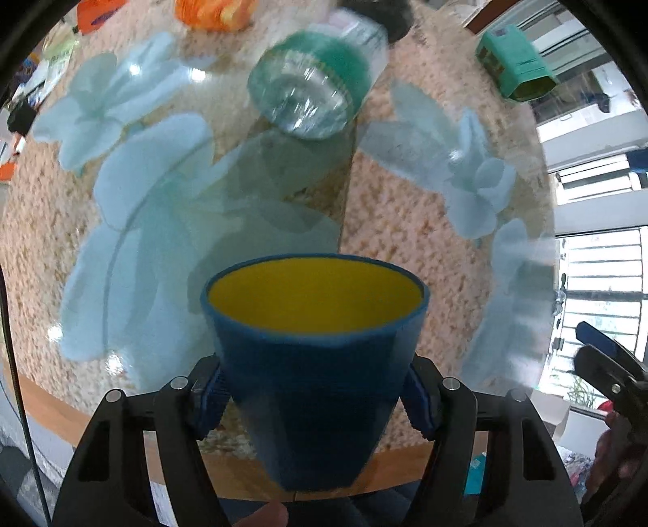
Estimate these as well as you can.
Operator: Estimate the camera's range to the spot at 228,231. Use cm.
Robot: 13.4 centimetres.
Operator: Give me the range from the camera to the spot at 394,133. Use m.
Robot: 0.162 metres.
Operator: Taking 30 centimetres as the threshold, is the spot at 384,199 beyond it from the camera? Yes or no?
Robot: No.
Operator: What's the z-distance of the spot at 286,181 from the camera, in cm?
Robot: 14.2 centimetres.
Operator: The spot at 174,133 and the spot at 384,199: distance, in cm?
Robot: 14.8 centimetres.
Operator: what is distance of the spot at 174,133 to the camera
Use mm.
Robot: 124 millimetres.
